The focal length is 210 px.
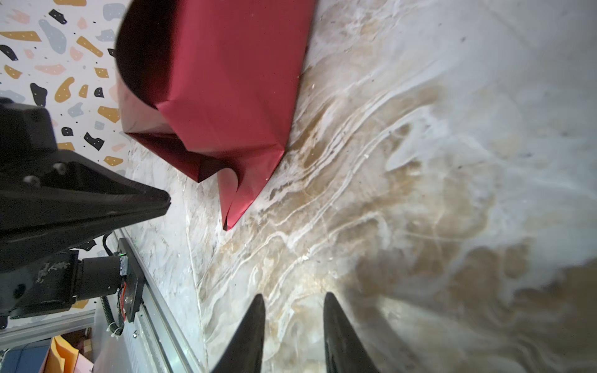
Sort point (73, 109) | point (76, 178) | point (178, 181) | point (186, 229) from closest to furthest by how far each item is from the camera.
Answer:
point (76, 178)
point (186, 229)
point (178, 181)
point (73, 109)

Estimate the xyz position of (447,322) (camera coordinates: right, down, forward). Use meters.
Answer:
(0.057, 0.048, 0.078)

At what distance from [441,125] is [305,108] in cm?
8.0

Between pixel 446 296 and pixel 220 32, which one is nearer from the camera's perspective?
pixel 446 296

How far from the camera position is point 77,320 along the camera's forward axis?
0.570 m

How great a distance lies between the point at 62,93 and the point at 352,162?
0.756 metres

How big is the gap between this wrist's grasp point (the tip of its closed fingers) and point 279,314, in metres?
0.049

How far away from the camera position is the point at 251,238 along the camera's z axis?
0.163 meters

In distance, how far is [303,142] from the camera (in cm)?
13.8

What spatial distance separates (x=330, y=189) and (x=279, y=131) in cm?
5.1

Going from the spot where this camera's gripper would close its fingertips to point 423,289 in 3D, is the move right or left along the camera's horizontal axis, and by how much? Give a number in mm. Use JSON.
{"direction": "right", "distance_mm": 53}

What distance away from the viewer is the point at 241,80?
0.112 meters

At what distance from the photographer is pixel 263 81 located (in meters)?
0.122

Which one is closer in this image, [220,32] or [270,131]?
[220,32]

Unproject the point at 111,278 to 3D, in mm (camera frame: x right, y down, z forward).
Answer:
(-317, 152, 360)

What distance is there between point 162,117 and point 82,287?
405 mm

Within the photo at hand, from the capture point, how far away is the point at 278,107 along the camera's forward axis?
134 mm

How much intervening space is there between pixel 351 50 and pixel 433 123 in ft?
0.211

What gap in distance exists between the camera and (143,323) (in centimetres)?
30.3

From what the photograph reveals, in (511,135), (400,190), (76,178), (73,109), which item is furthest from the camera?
(73,109)

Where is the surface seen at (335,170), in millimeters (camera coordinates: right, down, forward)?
(23, -7, 119)

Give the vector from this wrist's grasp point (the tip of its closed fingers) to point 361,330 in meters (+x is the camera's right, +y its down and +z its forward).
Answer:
(0.032, 0.014, 0.004)

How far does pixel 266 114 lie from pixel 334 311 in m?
0.103

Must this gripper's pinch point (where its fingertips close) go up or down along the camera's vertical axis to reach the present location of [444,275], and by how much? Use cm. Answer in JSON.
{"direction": "up", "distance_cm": 1.7}

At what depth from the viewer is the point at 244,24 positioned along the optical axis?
0.350 ft

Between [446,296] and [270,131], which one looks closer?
[446,296]

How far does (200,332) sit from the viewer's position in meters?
0.195
